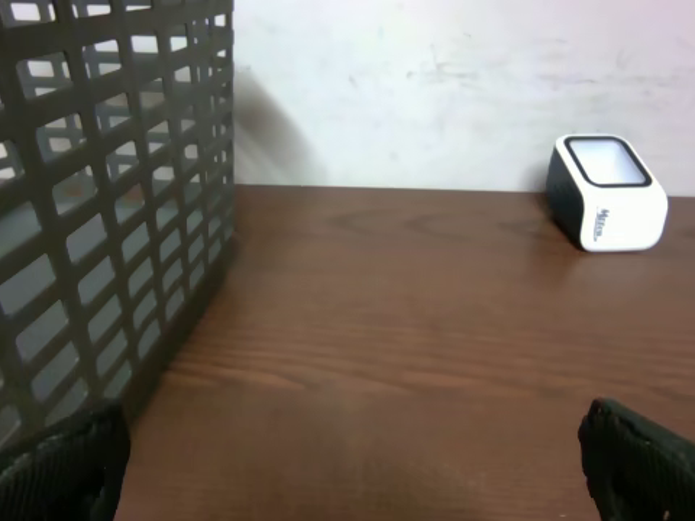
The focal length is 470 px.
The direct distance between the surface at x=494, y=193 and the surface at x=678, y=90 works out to 22.5 centimetres.
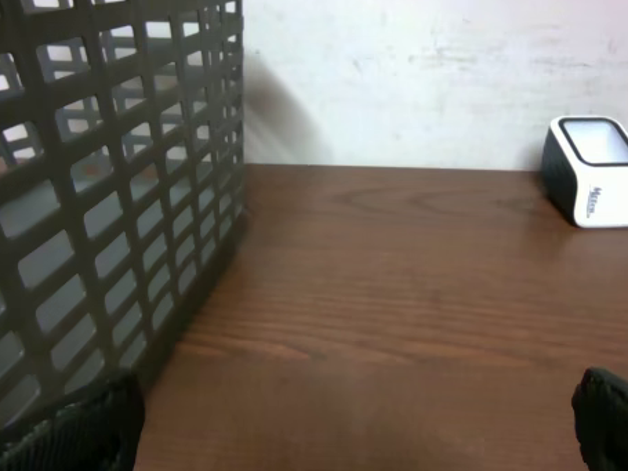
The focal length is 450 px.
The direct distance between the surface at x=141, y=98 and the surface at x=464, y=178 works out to 42.3 centimetres.
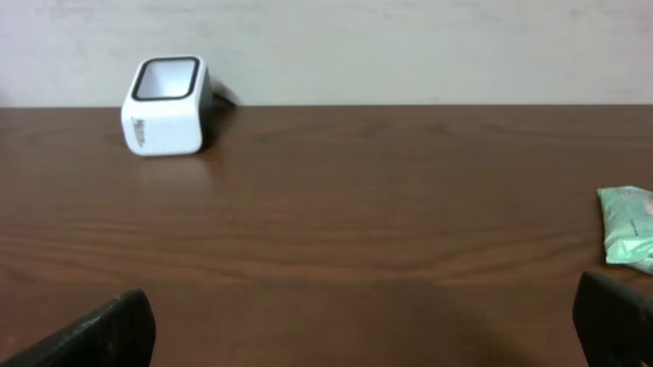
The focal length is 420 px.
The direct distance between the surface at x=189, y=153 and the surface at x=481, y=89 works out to 39.6 centimetres.
